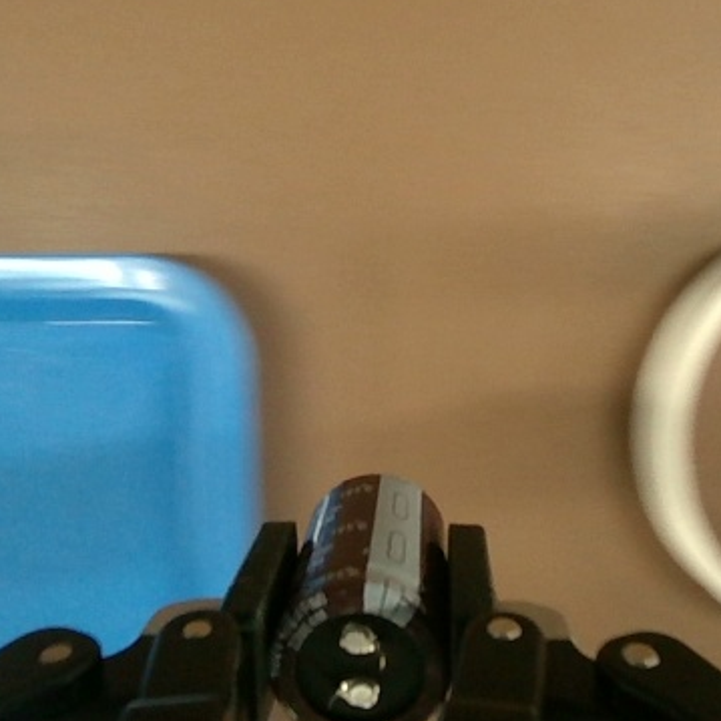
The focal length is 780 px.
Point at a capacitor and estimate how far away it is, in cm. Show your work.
Location: (360, 651)
Endpoints: (288, 609), (446, 609)
Span in pixels = 446 - 288 = 158 px
Real span ≈ 2.6 cm
Distance from the camera = focal length · real span / span in pixels = 780 · 2.6 / 158 = 12.8 cm
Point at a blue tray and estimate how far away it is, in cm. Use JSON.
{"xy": [13, 440], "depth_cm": 27.7}
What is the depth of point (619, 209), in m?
0.29
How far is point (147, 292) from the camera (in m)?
0.25
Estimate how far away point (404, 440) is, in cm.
29.2
